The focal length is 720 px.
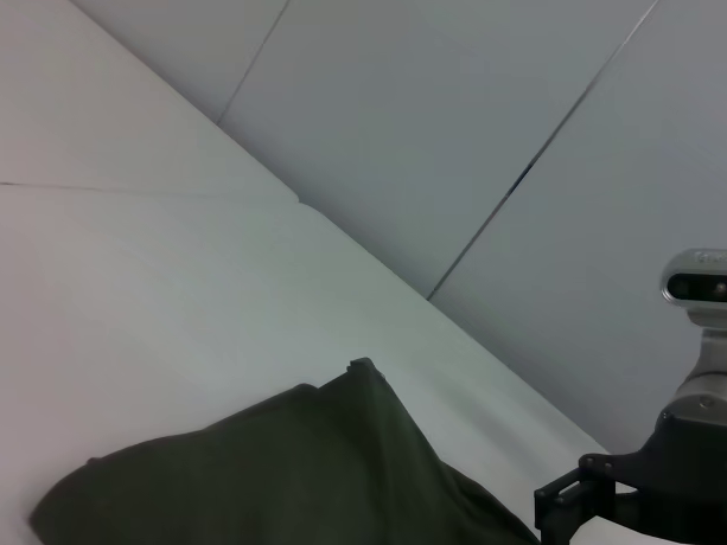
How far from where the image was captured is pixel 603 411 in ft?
2.906

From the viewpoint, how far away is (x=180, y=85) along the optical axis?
1043 millimetres

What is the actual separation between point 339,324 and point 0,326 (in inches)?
12.80

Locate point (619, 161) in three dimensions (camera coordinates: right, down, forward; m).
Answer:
(0.295, -0.128, 0.847)

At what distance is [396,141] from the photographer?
939mm

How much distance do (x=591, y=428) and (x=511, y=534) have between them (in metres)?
0.452

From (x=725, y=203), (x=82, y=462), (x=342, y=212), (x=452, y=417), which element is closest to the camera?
(x=82, y=462)

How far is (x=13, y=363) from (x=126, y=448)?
7.1 centimetres

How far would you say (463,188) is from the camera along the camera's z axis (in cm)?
91.5

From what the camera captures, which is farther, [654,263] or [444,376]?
[654,263]

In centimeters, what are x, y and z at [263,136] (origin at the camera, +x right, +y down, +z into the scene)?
(-13.9, -19.0, 100.7)

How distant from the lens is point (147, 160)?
722 millimetres

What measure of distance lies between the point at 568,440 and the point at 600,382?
14.1 centimetres

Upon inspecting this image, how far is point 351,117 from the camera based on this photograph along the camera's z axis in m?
0.958

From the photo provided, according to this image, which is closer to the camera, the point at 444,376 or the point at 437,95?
the point at 444,376

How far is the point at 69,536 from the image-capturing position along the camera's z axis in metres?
0.289

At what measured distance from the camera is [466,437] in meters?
0.612

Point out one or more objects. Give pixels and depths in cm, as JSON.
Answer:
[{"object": "shirt", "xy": [286, 485], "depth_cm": 39.8}]
